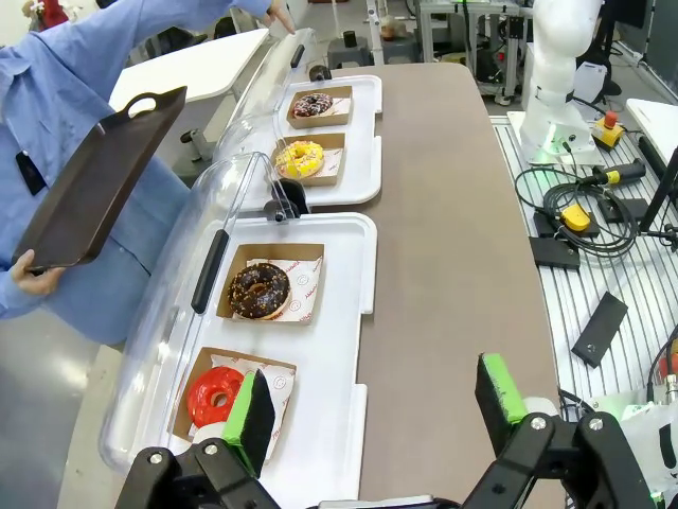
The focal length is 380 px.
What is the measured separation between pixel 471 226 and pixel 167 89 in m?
1.18

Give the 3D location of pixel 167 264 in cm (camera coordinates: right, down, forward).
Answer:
(-19.5, 0.5, 41.1)

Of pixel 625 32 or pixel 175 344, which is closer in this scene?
pixel 175 344

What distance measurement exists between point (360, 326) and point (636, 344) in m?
0.53

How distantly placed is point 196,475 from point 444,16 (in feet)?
9.77

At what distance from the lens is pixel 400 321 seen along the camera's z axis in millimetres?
513

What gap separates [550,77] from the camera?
28.45 inches

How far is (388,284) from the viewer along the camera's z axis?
55.1 cm

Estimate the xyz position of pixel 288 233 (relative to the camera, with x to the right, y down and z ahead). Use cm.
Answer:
(-8.1, -4.3, 62.7)

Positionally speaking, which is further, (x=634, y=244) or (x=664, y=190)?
(x=634, y=244)

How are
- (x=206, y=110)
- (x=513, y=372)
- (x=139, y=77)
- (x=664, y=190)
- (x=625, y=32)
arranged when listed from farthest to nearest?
(x=625, y=32) > (x=206, y=110) > (x=139, y=77) > (x=664, y=190) > (x=513, y=372)

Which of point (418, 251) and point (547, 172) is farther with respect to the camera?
point (547, 172)

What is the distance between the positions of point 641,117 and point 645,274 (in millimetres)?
551

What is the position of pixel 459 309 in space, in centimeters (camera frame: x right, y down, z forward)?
(16.8, 6.8, 50.9)

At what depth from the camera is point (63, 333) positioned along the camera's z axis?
1.69 m

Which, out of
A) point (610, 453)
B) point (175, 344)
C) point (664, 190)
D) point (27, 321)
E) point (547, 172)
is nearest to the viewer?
point (610, 453)

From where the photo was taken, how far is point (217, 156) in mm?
534

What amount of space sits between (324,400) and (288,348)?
9.0 cm

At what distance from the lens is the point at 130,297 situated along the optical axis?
22.83 inches

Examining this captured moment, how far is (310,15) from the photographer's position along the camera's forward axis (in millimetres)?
3445

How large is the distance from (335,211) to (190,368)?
34.7 centimetres

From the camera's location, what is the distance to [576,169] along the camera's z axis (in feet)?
2.68

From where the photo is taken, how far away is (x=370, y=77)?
887mm
